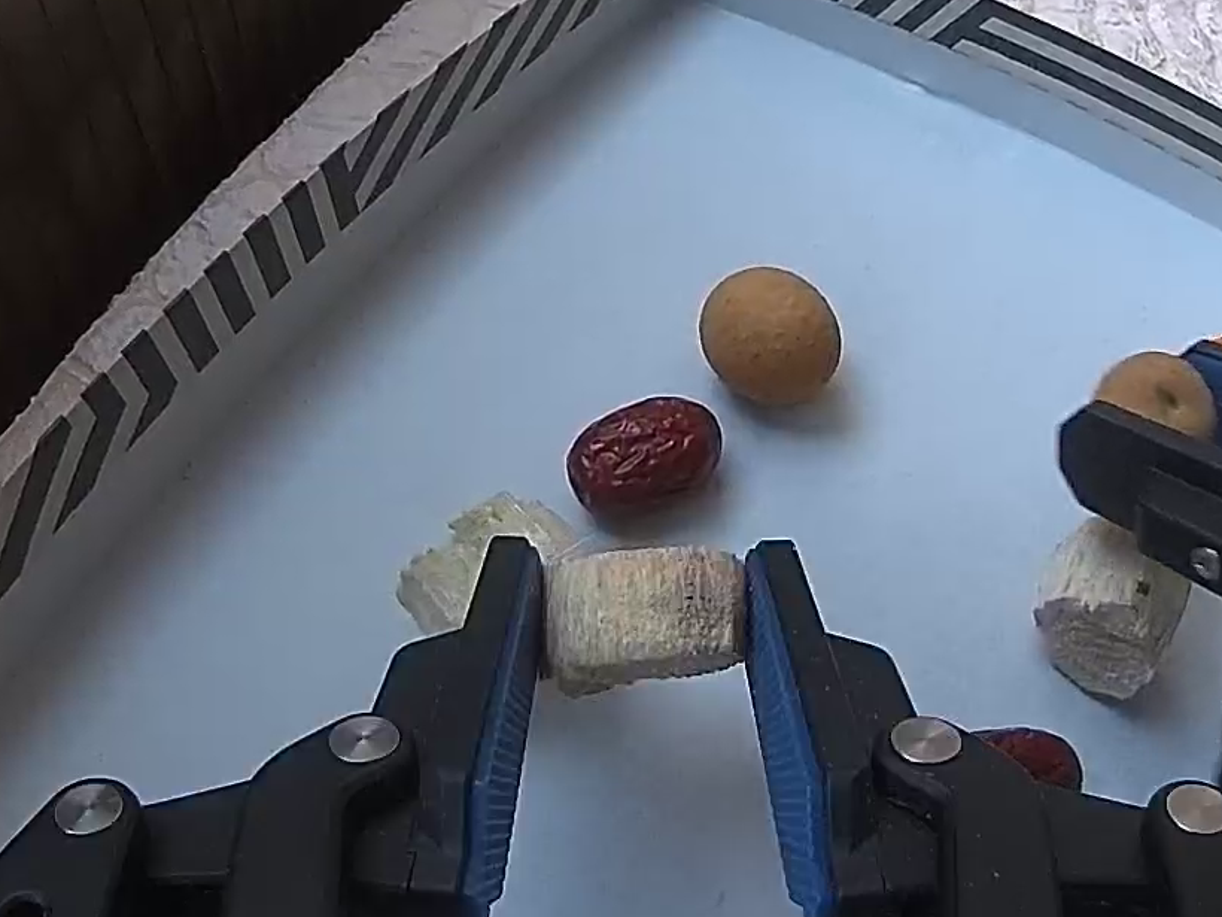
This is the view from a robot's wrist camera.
**With x increasing rightward in the image, would sorting the list [the brown round fruit seen at (769, 334), the pale chunk] by ascending x leave it unchanged?**
yes

**If you swept your eyes up from the bottom edge of the picture, which of the red date or the pale chunk would you come to first?**
the pale chunk

**From the camera's view, does putting your hand on the left side of the pale chunk and pushing move the pale chunk toward the red date?**
no

**If the camera pans steadily, which direction, right or left, keeps the white tray seen at (1127, 81) in view the longest?**
right

